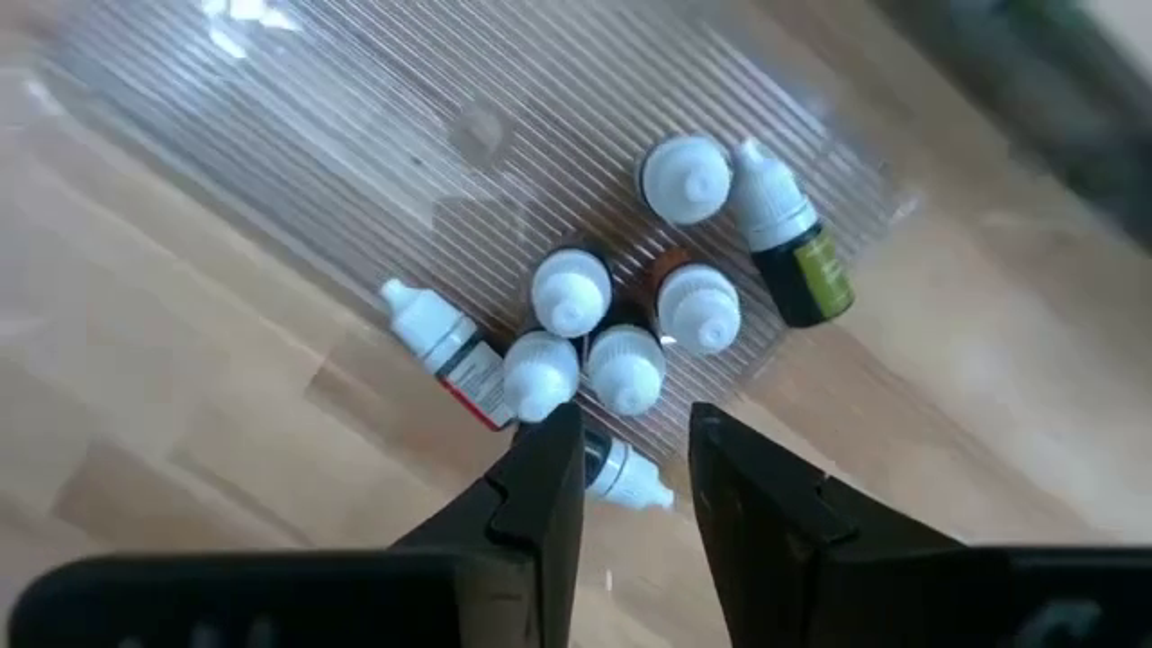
Question: Wiping the photo from its left edge toward its right edge, which gets reached sooner, the small bottle at pixel x=438, y=332 or the tiny bottle at pixel x=625, y=353?
a: the tiny bottle b: the small bottle
Answer: b

Question: Going sideways from the right border of the picture to the tiny bottle at pixel x=625, y=353, would the path cross the small bottle at pixel x=438, y=332's horizontal position?
a: yes b: no
Answer: b

